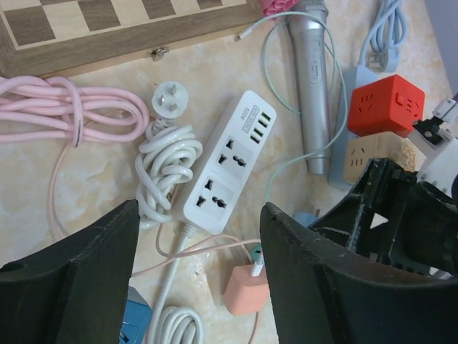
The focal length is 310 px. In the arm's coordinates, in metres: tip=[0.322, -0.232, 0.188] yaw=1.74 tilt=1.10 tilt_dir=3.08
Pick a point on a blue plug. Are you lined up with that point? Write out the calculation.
Blue plug: pixel (136, 318)
Spot straight below the gripper: (123, 217)
Error right in the picture ≈ -0.007 m, after correcting for the viewing angle (in raw pixels, the point is right of the landing spot)
Error up in the picture ≈ -0.068 m
Picture right, in the arm's axes = (cos(yaw), sin(yaw)) = (cos(1.74), sin(1.74)) = (-0.168, 0.986)
Picture up, in the arm's axes = (-sin(yaw), cos(yaw)) = (-0.986, -0.168)
Move = error right · picture right + error up · picture up = -0.007 · (-0.168, 0.986) + (-0.068) · (-0.986, -0.168) = (0.068, 0.005) m
Goal = tip + move = (0.322, -0.232) + (0.068, 0.005) = (0.390, -0.227) m
Length of the move = √(0.068² + 0.005²) = 0.068 m
Lined up (within 0.02 m)? 0.068 ≥ 0.02, so no
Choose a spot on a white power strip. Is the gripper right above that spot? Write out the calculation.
White power strip: pixel (205, 202)
Spot straight below the gripper: (123, 217)
Error right in the picture ≈ 0.073 m
Error up in the picture ≈ 0.016 m
Picture right, in the arm's axes = (cos(yaw), sin(yaw)) = (cos(1.74), sin(1.74)) = (-0.168, 0.986)
Picture up, in the arm's axes = (-sin(yaw), cos(yaw)) = (-0.986, -0.168)
Move = error right · picture right + error up · picture up = 0.073 · (-0.168, 0.986) + 0.016 · (-0.986, -0.168) = (-0.028, 0.069) m
Goal = tip + move = (0.322, -0.232) + (-0.028, 0.069) = (0.294, -0.163) m
Length of the move = √((-0.028)² + 0.069²) = 0.074 m
Lined up (within 0.02 m)? 0.074 ≥ 0.02, so no
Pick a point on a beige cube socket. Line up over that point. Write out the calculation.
Beige cube socket: pixel (380, 145)
Spot straight below the gripper: (123, 217)
Error right in the picture ≈ 0.270 m
Error up in the picture ≈ 0.082 m
Picture right, in the arm's axes = (cos(yaw), sin(yaw)) = (cos(1.74), sin(1.74)) = (-0.168, 0.986)
Picture up, in the arm's axes = (-sin(yaw), cos(yaw)) = (-0.986, -0.168)
Move = error right · picture right + error up · picture up = 0.270 · (-0.168, 0.986) + 0.082 · (-0.986, -0.168) = (-0.126, 0.252) m
Goal = tip + move = (0.322, -0.232) + (-0.126, 0.252) = (0.196, 0.020) m
Length of the move = √((-0.126)² + 0.252²) = 0.282 m
Lined up before the move (within 0.02 m)? 0.282 ≥ 0.02, so no
